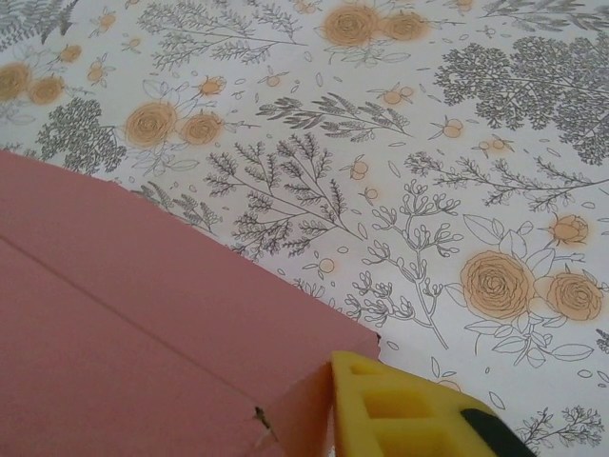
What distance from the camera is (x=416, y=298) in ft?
0.697

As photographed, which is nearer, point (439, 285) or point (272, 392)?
point (272, 392)

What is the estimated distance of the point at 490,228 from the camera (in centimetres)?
22.2

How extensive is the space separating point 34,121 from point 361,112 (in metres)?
0.258

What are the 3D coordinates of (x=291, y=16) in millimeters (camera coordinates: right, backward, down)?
(-13, -300, -172)

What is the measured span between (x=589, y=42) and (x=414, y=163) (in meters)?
0.158

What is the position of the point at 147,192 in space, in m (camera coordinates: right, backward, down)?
(-0.112, -0.258, -0.025)

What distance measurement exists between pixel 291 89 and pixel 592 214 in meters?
0.211

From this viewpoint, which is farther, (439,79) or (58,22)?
(58,22)

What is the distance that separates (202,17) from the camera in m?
0.312

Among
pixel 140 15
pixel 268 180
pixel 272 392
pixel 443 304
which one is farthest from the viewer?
pixel 140 15

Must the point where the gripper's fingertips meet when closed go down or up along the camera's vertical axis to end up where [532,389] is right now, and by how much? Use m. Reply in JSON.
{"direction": "down", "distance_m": 0.048}

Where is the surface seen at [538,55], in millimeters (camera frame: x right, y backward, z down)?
(164, -260, -122)

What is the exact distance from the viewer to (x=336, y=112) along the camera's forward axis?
26.3 cm

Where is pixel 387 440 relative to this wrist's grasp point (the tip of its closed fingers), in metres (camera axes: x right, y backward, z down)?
(0.012, 0.035, -0.002)

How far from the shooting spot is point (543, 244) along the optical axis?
0.215 meters

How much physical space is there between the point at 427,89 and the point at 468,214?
3.84 inches

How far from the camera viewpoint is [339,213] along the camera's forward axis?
0.774ft

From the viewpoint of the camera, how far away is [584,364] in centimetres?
19.1

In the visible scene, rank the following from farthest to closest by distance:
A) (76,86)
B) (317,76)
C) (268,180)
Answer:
1. (76,86)
2. (317,76)
3. (268,180)

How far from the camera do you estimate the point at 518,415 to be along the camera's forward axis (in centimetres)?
18.6

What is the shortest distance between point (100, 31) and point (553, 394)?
421 mm

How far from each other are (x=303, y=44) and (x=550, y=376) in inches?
10.79

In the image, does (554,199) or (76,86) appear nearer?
(554,199)

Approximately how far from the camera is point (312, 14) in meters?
0.299

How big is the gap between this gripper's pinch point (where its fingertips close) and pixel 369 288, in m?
0.129

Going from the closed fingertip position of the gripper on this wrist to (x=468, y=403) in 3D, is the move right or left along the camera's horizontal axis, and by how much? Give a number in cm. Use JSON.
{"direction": "right", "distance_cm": 2.7}
